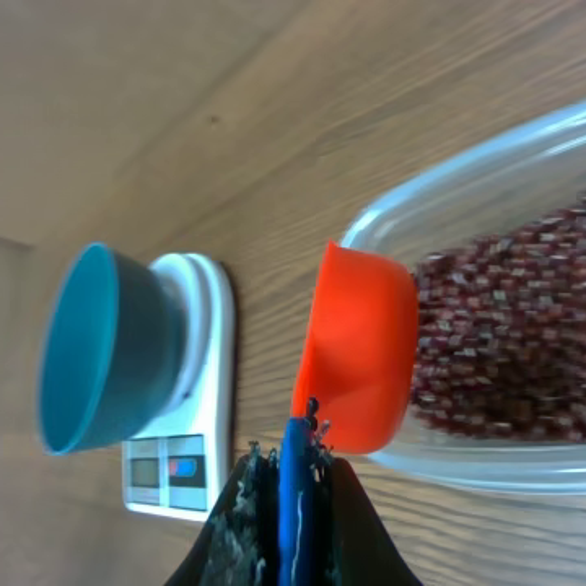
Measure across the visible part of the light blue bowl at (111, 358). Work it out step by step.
True span ≈ 13.6 cm
Edges: (94, 446), (131, 259)
Span in the image = √((131 - 94)² + (446 - 259)²) = 191 px
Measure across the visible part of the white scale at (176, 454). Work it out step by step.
True span ≈ 21.2 cm
Edges: (171, 517), (189, 254)
Span in the image = √((189 - 171)² + (517 - 254)²) = 264 px
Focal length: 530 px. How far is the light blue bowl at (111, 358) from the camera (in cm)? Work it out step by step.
Distance from the camera = focal length · true span / span in the image = 530 · 13.6 / 191 = 37.7 cm
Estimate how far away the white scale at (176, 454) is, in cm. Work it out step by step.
Distance from the camera = focal length · true span / span in the image = 530 · 21.2 / 264 = 42.6 cm
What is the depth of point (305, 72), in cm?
44.3
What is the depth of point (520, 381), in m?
0.214
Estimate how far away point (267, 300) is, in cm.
41.1
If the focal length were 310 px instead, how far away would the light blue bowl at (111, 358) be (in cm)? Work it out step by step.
Distance from the camera = focal length · true span / span in the image = 310 · 13.6 / 191 = 22.1 cm
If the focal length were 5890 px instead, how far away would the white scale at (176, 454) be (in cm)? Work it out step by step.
Distance from the camera = focal length · true span / span in the image = 5890 · 21.2 / 264 = 473.0 cm
